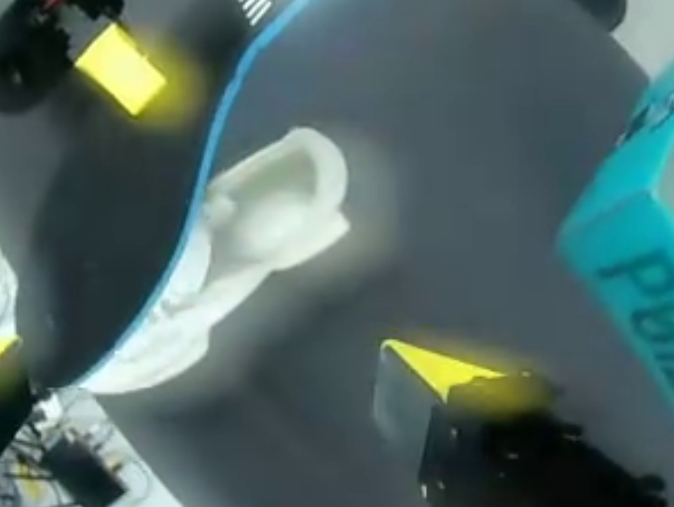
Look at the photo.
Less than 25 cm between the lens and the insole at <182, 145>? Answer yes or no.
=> Yes
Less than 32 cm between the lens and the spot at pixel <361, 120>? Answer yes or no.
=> No
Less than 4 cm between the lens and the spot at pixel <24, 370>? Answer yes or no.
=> No
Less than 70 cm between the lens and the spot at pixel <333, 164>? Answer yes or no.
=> Yes
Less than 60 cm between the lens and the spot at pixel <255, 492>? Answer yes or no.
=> Yes
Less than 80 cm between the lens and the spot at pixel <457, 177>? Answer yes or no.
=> Yes
